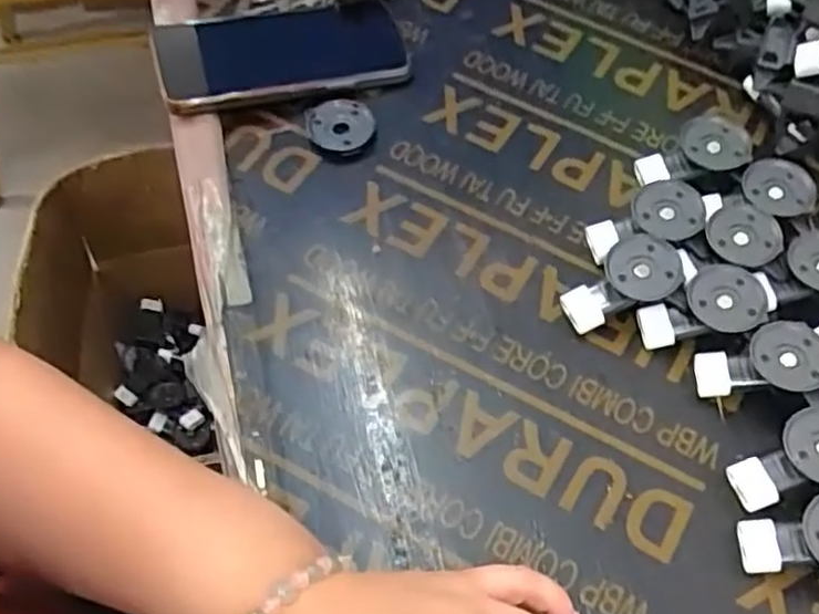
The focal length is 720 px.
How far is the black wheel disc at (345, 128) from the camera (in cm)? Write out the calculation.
Opposite edges: (304, 128), (377, 128)
Actual span ≈ 4.7 cm
Span in pixels = 377 - 304 = 73 px
Depth = focal length · actual span / span in pixels = 720 · 4.7 / 73 = 46.4 cm
